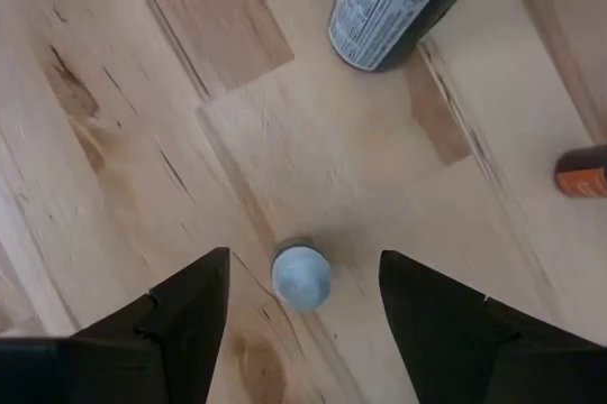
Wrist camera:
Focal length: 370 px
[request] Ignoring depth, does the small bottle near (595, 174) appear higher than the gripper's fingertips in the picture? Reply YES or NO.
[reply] YES.
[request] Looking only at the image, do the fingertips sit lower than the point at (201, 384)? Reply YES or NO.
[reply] NO.
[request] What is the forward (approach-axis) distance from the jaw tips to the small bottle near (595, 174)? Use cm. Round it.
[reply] Roughly 2 cm ahead of the tips.
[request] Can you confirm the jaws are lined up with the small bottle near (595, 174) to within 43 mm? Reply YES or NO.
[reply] NO
